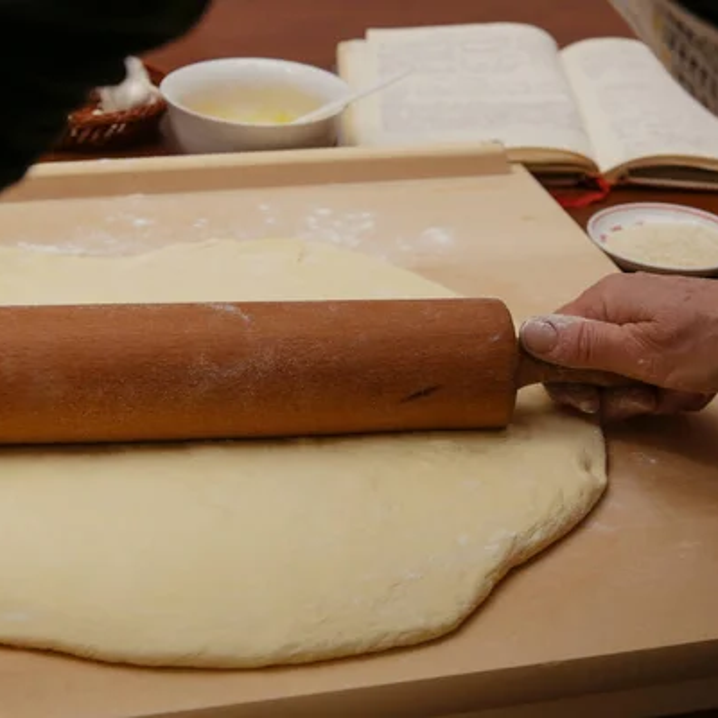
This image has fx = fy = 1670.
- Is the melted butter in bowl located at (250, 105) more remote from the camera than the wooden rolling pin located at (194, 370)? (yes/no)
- yes
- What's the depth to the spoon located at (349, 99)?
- 107 centimeters
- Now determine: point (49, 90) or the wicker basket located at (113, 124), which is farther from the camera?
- the wicker basket located at (113, 124)
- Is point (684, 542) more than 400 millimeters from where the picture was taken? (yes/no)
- yes
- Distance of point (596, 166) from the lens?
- 107 centimeters
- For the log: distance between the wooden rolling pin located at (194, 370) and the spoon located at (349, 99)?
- 34 centimeters
